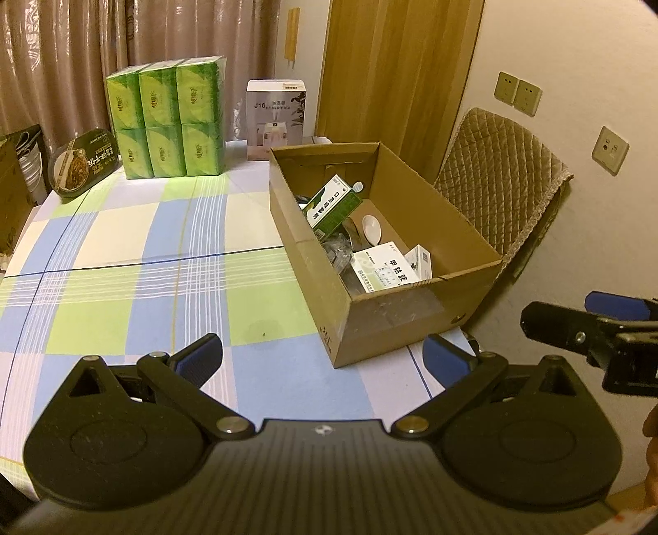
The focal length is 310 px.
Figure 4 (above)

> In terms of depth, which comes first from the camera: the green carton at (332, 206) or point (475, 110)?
The green carton at (332, 206)
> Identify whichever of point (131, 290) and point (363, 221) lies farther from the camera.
Point (363, 221)
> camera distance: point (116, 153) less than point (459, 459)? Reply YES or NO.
NO
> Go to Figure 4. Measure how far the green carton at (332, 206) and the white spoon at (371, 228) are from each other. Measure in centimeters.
14.8 centimetres
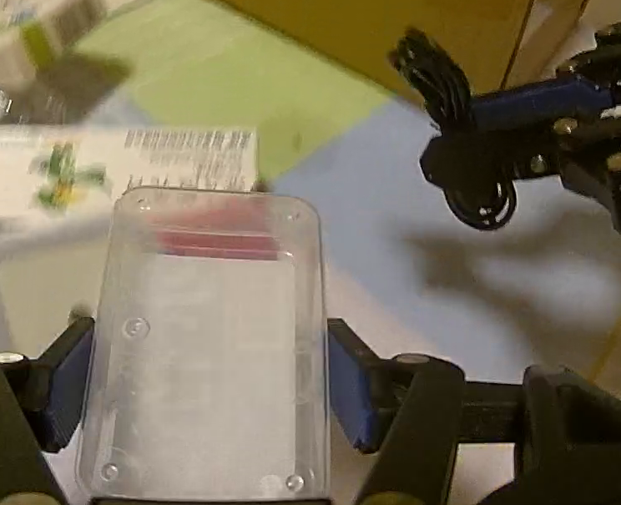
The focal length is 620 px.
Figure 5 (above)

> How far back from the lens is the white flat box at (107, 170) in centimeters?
23.7 centimetres
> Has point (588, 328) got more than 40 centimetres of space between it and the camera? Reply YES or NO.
NO
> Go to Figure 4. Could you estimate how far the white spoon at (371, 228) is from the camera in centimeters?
53.6 centimetres
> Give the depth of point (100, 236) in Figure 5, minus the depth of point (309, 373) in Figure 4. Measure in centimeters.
-14.8 centimetres
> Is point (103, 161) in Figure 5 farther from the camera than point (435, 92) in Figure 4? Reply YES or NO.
NO
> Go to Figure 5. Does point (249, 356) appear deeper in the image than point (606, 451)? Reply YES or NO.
YES
